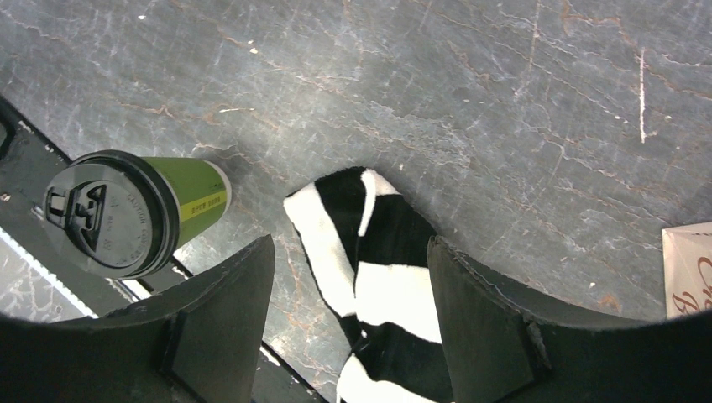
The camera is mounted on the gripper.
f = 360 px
[INFO] extra depth of the point at (358,112) over the point at (238,355): 21 cm
[INFO] straight-line distance the point at (238,355) to the point at (242,150): 26 cm
[INFO] the point at (242,150) vs the point at (573,88) farther: the point at (242,150)
[INFO] the point at (638,198) camera distance: 29 cm
[INFO] distance between the point at (638,198) and the point at (358,112): 24 cm
[INFO] the point at (418,386) observed depth: 30 cm
[INFO] the point at (612,196) z-depth: 29 cm
